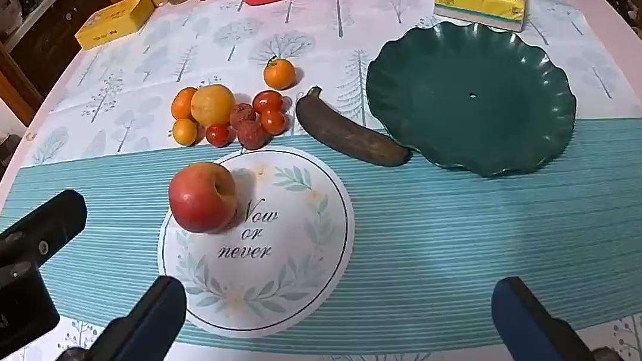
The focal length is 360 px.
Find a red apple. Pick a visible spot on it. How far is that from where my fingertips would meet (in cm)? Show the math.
Where the fingertips would meet: at (342, 273), depth ≈ 12.9 cm
Red apple: at (201, 189), depth ≈ 30.4 cm
Forward = object depth − fingertip depth = 30.4 − 12.9 = 17.5 cm
Right of the fingertips ≈ -12.3 cm
Down from the fingertips ≈ -2.2 cm
Distance = √(forward² + right² + down²) = √(17.5² + (-12.3)² + (-2.2)²) = 21.5 cm
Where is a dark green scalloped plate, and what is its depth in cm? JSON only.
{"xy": [471, 97], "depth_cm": 38.6}
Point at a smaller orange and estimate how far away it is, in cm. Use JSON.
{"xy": [181, 103], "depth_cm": 41.0}
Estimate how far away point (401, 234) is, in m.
0.314
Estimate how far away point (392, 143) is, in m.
0.344
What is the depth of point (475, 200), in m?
0.322
